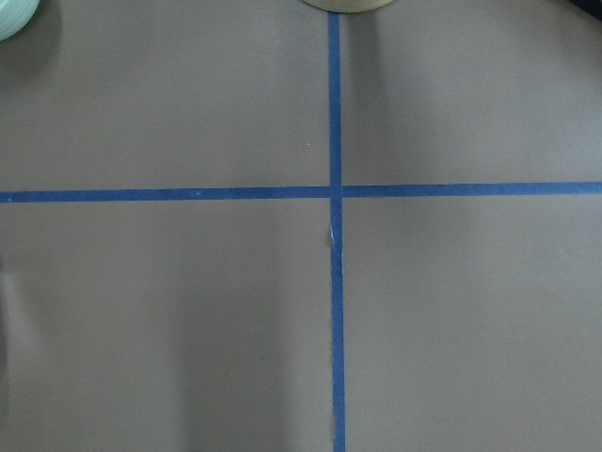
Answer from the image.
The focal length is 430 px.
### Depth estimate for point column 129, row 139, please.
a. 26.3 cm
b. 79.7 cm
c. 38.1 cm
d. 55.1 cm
c

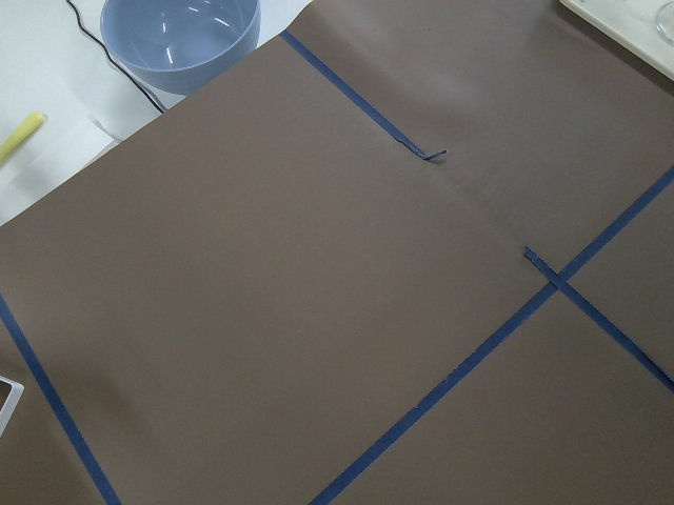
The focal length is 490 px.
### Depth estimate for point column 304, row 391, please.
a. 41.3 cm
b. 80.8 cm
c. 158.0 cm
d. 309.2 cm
a

